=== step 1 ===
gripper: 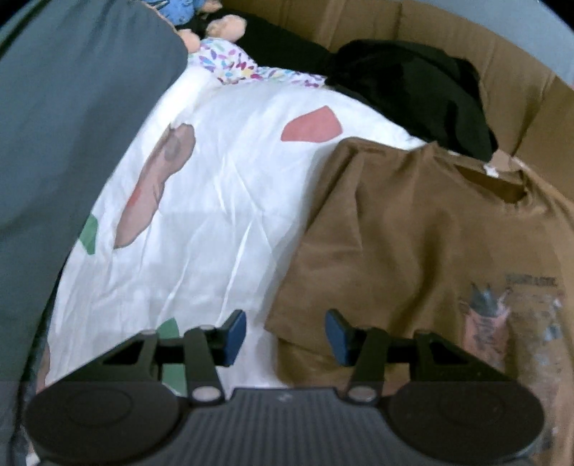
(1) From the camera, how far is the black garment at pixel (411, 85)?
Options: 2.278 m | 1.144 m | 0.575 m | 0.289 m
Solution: 0.289 m
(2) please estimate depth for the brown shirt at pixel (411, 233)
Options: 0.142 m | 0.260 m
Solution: 0.260 m
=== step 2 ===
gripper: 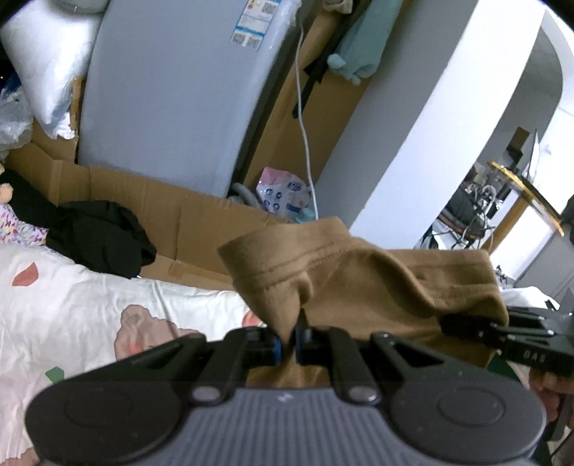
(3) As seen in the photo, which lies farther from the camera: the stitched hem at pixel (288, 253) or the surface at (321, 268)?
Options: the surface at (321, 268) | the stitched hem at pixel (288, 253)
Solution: the surface at (321, 268)
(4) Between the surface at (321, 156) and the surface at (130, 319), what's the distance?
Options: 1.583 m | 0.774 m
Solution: 0.774 m
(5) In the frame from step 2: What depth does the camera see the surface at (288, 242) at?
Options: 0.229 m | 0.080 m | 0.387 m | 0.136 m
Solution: 0.136 m
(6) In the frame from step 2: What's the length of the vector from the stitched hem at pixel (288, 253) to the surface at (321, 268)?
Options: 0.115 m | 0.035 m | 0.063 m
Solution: 0.035 m
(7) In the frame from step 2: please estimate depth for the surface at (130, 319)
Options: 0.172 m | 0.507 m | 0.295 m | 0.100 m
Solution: 0.507 m
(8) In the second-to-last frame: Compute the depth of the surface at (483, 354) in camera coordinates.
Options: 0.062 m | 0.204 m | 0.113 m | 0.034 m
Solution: 0.204 m
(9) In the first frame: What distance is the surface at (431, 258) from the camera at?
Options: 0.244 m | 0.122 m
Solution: 0.244 m
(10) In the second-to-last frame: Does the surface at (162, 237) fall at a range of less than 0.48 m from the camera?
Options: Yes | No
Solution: Yes
